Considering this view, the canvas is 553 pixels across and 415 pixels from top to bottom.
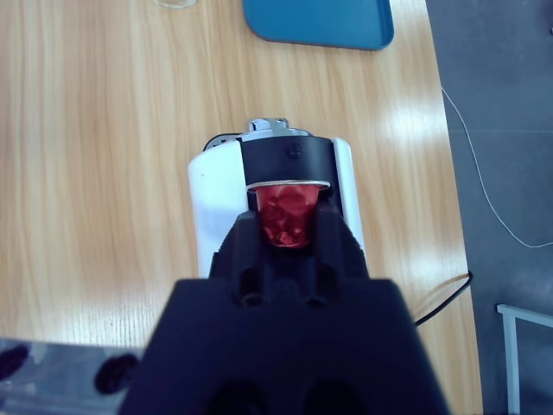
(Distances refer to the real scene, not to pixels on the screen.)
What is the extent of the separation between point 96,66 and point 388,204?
0.42 meters

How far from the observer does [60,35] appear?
11.19 inches

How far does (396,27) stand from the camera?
41.6 centimetres

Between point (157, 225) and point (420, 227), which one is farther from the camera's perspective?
point (420, 227)

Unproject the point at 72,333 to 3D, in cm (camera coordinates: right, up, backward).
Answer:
(-23.0, -12.4, -27.5)

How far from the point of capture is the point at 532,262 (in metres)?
1.56

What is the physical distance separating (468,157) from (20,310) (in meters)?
1.85

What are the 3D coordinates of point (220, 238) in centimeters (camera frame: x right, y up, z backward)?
(-3.1, -0.9, -12.5)

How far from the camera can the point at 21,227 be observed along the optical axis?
0.27 metres

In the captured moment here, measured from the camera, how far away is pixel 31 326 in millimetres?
264

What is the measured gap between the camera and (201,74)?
0.33m

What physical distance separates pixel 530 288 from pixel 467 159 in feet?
2.96

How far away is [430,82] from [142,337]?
0.57m

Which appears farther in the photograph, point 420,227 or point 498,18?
point 498,18

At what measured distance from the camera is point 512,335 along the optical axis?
54.86 inches

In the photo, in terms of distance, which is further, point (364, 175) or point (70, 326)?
point (364, 175)

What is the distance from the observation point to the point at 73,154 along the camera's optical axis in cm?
28.4
